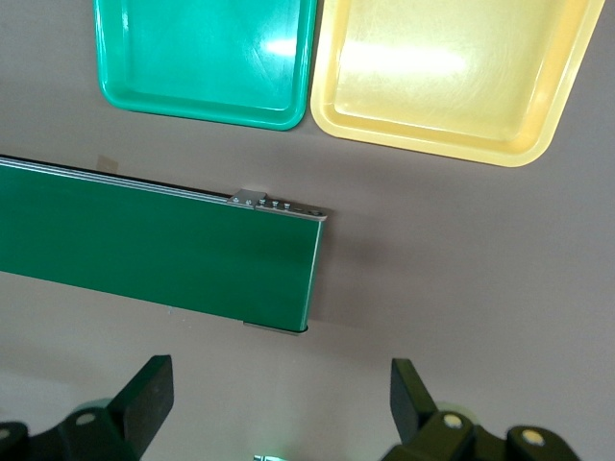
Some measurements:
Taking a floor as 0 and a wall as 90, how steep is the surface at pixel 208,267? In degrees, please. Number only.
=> 1
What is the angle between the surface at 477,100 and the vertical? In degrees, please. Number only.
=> 90
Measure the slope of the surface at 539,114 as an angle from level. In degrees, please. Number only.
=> 59
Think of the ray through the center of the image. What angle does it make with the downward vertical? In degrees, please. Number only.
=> 21
